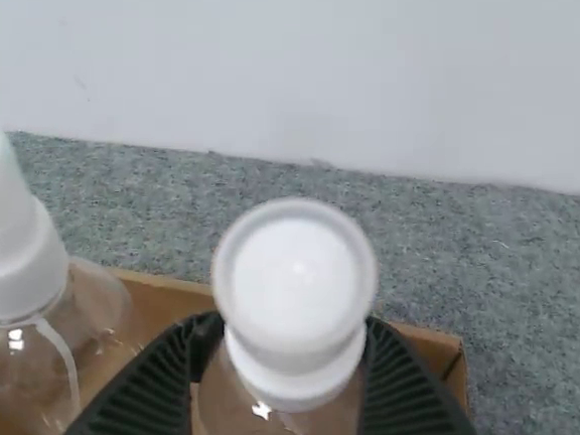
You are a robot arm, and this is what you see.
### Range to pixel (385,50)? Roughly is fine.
10 inches

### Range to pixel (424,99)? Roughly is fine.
10 inches

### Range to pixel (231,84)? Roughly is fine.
11 inches

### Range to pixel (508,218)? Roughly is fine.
11 inches

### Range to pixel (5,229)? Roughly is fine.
3 inches

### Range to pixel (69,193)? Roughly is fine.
11 inches

